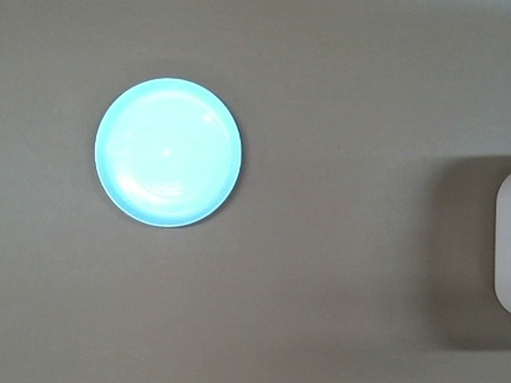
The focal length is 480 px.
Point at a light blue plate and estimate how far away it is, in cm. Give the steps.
Pixel: (167, 147)
Edge pixels: (168, 78), (168, 226)
Span in pixels = 226 - 78 = 148 px
Actual span ~ 18.6 cm
Depth = focal length * actual span / span in pixels = 480 * 18.6 / 148 = 60.3 cm
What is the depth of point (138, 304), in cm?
63.4
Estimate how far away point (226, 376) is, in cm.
64.1
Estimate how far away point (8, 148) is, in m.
0.619
